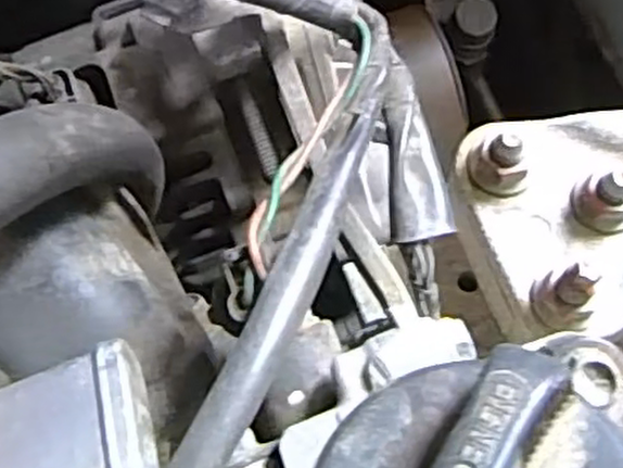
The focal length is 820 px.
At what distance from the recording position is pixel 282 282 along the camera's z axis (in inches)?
6.13

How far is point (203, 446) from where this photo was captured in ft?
0.458

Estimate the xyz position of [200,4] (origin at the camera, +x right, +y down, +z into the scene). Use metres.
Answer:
(-0.025, -0.053, 0.199)

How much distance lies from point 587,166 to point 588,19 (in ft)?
0.528

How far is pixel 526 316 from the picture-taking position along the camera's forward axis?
219mm

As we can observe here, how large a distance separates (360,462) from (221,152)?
0.544 ft

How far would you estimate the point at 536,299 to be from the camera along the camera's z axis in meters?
0.216

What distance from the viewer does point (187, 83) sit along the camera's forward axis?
0.883ft

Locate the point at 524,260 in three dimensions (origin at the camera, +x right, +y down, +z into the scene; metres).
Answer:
(0.058, 0.007, 0.221)

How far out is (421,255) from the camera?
0.621ft

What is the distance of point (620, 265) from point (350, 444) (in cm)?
12.8

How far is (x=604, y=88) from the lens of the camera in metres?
0.358

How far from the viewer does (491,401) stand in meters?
0.103

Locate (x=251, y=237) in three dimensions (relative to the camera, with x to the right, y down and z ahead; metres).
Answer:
(-0.011, 0.001, 0.160)

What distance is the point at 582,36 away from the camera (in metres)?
0.368

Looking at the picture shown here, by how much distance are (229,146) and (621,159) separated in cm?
12.0
